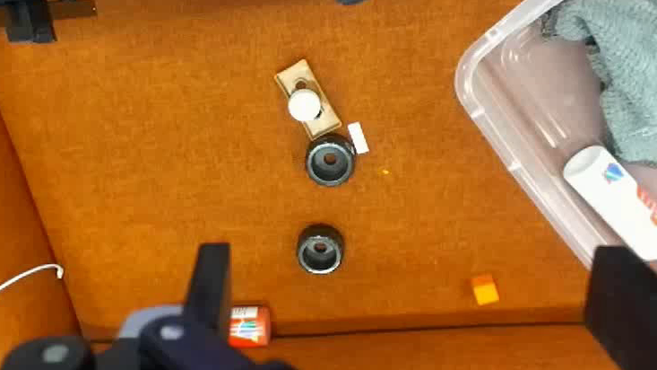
Given 500 mm, is the white bottle @ (618, 202) nearer the camera than that? Write 1 for yes and 0 for no.
0
Depth estimate for the orange cube @ (483, 291), please.
842 mm.
For this image, determine the depth of the grey cloth @ (642, 67).
675 mm.
